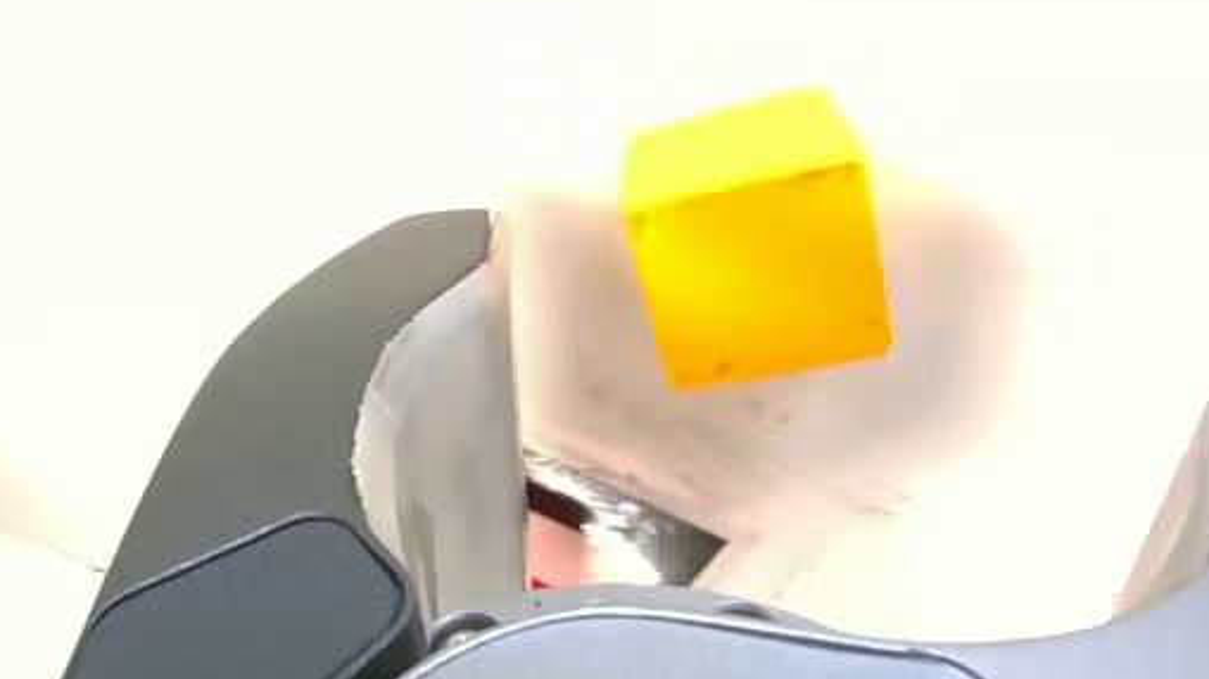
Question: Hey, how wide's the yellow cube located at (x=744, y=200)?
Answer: 3.8 cm

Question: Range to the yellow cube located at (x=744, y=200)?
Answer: 14.7 cm

